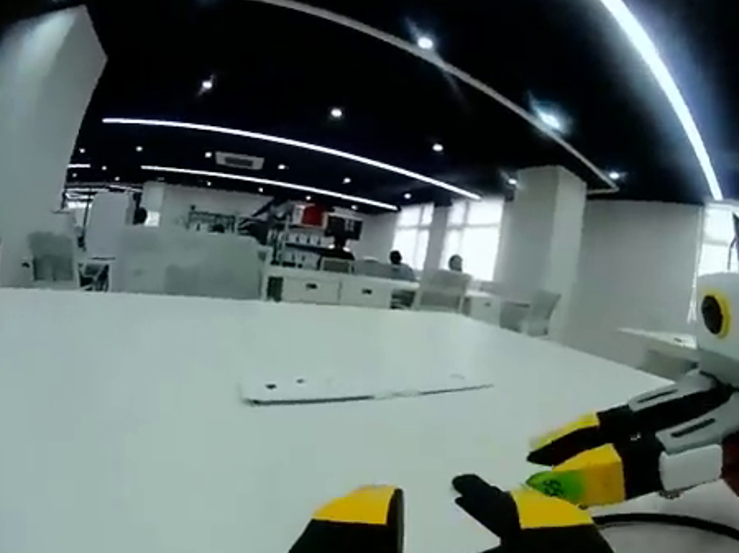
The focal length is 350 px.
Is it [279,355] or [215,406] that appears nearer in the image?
[215,406]

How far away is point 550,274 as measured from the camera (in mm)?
3896

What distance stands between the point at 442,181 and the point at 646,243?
3.408 m

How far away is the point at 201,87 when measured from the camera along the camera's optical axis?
11.057 feet

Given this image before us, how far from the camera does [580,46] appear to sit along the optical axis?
1.900 m

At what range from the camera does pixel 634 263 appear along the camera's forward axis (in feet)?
12.630

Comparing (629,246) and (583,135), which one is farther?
(629,246)

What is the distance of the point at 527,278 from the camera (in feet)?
13.308

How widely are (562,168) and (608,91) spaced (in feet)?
5.721

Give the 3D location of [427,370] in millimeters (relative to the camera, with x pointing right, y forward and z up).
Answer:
(74, 433, -121)

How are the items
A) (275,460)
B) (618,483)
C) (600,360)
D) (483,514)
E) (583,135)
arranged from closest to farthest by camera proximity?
(618,483)
(483,514)
(275,460)
(600,360)
(583,135)

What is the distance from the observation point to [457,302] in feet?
8.795

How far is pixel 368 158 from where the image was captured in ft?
17.100

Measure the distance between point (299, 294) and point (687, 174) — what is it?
14.645 feet

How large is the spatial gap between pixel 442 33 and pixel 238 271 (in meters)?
2.556

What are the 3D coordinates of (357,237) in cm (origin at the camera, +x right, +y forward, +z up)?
(-20.4, 549.4, 62.3)

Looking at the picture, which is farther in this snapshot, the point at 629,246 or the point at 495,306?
the point at 629,246

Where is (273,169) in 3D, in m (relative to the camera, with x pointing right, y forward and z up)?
(-1.848, 6.123, 1.996)

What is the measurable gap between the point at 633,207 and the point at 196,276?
17.802 feet

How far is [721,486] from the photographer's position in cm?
12.8

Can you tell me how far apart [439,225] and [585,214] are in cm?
263.1

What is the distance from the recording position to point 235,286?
3.133 ft

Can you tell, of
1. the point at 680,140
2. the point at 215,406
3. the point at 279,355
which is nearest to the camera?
the point at 215,406
